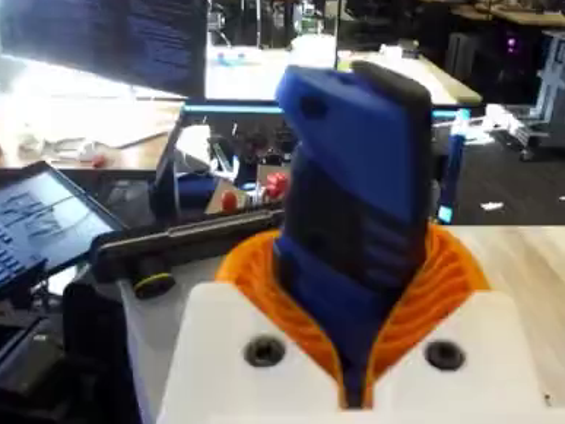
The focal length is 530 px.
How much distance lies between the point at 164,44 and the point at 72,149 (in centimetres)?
44.1

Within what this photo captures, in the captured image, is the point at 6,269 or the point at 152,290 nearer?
the point at 152,290

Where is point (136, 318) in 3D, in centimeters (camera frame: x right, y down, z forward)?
(-7.4, 5.4, 28.2)

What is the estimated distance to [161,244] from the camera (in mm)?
294

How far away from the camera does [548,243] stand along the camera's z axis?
3.097ft

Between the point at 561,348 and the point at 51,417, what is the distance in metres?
0.617

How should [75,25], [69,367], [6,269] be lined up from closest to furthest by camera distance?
[69,367] < [6,269] < [75,25]

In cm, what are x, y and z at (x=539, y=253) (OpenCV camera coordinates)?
(45.7, 7.4, 91.0)

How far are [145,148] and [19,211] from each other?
0.794 metres

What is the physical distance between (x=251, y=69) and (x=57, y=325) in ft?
7.931

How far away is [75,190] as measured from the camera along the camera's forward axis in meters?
1.101

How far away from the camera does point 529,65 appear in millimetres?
4632

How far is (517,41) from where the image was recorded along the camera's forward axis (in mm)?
4551

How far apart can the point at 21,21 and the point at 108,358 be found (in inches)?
65.76

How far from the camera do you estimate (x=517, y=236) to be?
3.173 feet

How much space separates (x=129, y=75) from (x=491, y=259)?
4.141ft

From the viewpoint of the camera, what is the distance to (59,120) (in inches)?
77.38

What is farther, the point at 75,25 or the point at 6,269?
the point at 75,25

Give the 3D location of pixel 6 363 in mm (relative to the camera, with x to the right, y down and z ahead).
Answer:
(-177, 98, 366)

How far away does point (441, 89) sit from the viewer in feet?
7.861

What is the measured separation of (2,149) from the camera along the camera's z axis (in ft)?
5.589

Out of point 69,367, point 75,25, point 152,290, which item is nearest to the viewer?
point 152,290
